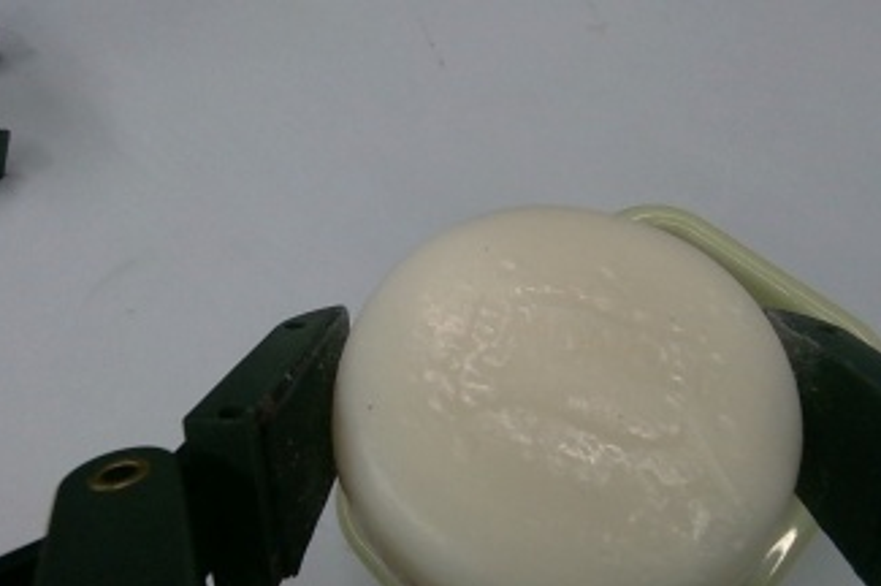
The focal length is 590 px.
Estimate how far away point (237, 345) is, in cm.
18.6
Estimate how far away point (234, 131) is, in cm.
23.7
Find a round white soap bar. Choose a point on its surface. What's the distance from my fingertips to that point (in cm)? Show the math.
Where the fingertips would meet: pixel (549, 359), depth ≈ 11.2 cm
Round white soap bar: pixel (565, 427), depth ≈ 7.4 cm
Forward = object depth − fingertip depth = 7.4 − 11.2 = -3.8 cm
Right of the fingertips ≈ -0.1 cm
Down from the fingertips ≈ 0.6 cm
Straight-line distance = √(forward² + right² + down²) = √((-3.8)² + (-0.1)² + 0.6²) = 3.8 cm
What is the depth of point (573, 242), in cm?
8.8
